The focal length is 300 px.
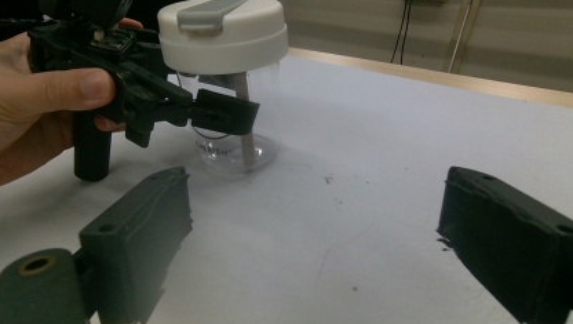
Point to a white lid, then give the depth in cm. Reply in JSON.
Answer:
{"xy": [223, 33], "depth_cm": 16.2}

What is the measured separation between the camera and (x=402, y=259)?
17.1cm

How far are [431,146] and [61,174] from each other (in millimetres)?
309

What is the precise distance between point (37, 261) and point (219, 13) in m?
0.144

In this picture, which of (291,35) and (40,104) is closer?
(40,104)

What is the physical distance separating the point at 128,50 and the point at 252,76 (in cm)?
8.2

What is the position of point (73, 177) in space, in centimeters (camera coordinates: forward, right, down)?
(24.0, -17.1, 1.2)

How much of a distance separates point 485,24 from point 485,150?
1.266 metres

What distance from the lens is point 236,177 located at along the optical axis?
0.764 ft

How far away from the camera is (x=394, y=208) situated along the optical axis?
0.662 feet

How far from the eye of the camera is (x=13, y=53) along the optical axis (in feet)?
0.572

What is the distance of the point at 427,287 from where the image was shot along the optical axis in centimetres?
15.7

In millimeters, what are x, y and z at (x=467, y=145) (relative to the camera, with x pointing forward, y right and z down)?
(256, 156, -14)

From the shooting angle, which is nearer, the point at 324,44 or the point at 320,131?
the point at 320,131

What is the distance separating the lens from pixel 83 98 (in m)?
0.150

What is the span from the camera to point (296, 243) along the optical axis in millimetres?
182

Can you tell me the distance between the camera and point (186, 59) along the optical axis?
169mm

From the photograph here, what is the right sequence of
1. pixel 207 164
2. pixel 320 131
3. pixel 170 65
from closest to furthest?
pixel 170 65 < pixel 207 164 < pixel 320 131
